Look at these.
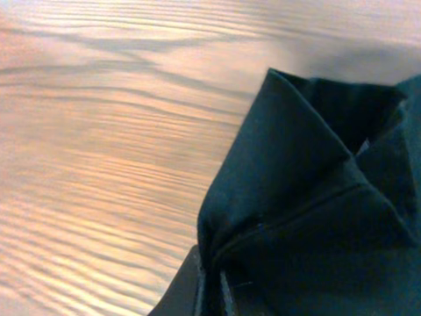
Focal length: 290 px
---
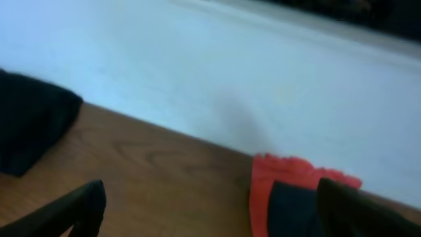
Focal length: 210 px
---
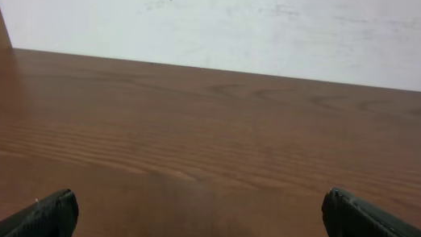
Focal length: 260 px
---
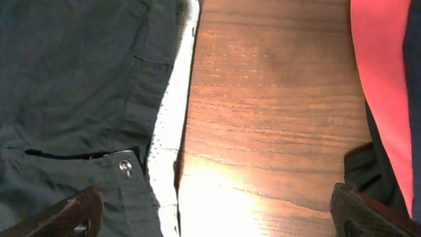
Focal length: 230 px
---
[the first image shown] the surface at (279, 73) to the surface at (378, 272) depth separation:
8.4 cm
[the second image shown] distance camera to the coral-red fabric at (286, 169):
56.4 cm
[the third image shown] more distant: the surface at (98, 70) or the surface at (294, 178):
the surface at (98, 70)
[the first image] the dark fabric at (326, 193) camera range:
18.6 cm
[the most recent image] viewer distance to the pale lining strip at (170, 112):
26.2 cm
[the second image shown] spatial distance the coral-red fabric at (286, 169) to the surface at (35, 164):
61.3 cm
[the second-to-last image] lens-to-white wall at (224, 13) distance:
54.7 cm
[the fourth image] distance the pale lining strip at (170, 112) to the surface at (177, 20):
10.5 cm
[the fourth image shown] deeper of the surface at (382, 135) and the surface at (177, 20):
the surface at (177, 20)
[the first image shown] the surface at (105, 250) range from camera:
24.6 cm
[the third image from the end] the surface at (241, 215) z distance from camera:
49.9 cm
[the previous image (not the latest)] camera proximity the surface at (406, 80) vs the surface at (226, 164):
the surface at (226, 164)
